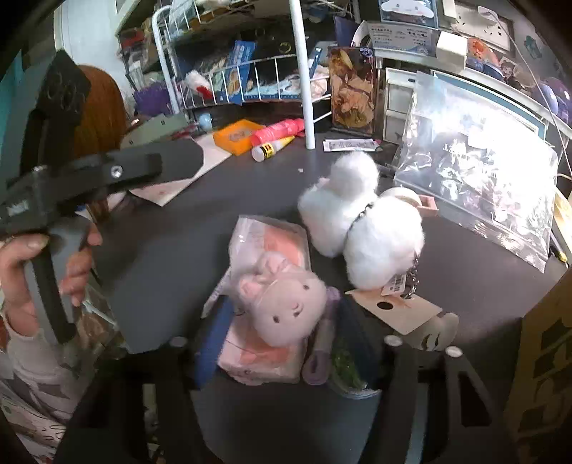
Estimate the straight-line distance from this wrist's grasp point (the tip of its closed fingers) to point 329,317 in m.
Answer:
0.028

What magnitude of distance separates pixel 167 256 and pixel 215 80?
0.339 meters

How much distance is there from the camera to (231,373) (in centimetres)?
10.3

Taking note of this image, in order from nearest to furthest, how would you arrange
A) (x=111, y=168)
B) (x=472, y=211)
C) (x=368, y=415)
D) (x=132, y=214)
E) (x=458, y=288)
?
(x=111, y=168) → (x=368, y=415) → (x=458, y=288) → (x=472, y=211) → (x=132, y=214)

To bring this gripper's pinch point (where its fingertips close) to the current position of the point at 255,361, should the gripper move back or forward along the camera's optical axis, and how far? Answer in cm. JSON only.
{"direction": "back", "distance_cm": 2.4}

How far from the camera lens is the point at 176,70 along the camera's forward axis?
0.349 m

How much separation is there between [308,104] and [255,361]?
28.8 centimetres

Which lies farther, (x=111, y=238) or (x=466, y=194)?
(x=111, y=238)

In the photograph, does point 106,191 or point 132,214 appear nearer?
point 106,191

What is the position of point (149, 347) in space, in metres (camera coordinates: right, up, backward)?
(-0.103, -0.081, -0.129)

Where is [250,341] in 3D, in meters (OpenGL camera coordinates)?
(-0.019, -0.056, -0.113)

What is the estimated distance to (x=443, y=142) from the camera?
6.72 inches

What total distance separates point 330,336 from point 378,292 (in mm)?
40

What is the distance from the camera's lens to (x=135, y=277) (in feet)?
0.581

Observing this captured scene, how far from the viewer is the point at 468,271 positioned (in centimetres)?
13.5

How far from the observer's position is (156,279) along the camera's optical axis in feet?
0.567

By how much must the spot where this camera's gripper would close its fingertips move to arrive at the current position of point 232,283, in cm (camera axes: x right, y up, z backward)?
(-3.5, 0.9, -0.9)

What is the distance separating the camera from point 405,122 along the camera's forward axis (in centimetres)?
20.4

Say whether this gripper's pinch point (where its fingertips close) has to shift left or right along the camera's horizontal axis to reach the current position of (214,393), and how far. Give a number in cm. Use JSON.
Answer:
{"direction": "left", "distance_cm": 4.5}

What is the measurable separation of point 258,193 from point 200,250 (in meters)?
0.091

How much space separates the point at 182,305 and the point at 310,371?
4.32 inches

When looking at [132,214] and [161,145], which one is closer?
[161,145]

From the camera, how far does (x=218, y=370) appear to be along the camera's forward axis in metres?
0.118

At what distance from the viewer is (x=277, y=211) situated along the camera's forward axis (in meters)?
0.212

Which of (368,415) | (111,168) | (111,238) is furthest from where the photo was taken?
(111,238)

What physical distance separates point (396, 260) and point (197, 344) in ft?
0.363

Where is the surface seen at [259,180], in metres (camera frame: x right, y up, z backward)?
(-0.031, 0.072, -0.254)
